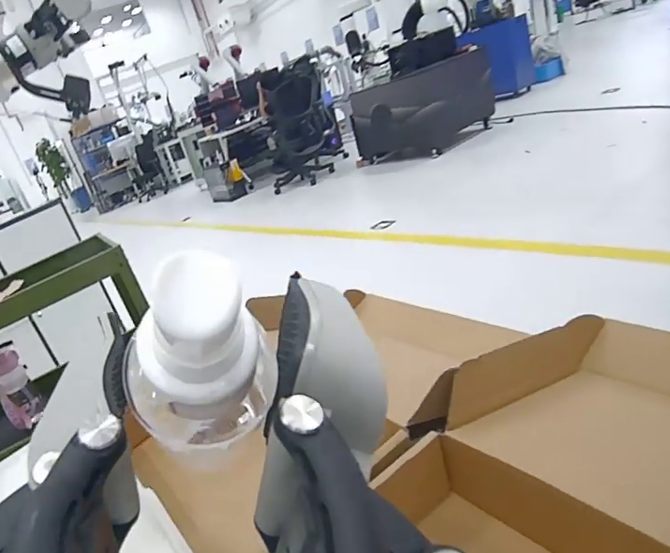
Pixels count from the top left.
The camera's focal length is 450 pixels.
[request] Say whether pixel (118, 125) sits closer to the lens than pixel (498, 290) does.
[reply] No
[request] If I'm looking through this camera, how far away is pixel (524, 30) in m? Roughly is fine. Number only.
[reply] 4.3
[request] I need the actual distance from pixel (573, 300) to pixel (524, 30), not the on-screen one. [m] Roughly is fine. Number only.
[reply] 3.5
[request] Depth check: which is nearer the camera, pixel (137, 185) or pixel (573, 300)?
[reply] pixel (573, 300)
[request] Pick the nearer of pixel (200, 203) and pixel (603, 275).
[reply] pixel (603, 275)
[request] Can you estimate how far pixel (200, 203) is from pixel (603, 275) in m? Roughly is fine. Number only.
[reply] 4.0
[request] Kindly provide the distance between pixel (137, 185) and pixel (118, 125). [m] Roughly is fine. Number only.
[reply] 0.8
